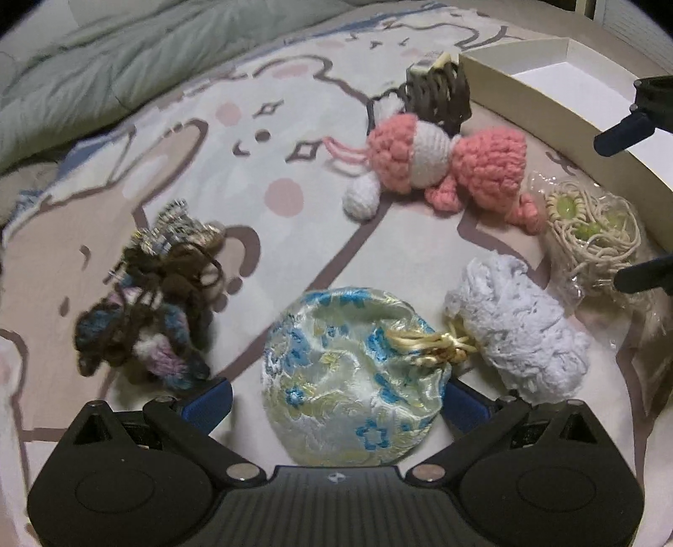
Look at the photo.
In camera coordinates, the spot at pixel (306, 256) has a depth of 19.3 centimeters.
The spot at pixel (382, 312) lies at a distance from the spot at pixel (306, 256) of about 7.4 centimeters.
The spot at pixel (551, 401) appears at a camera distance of 11.4 centimeters.
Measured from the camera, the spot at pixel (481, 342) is 13.1 centimeters away.
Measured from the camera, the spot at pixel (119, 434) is 6.7 centimeters away.
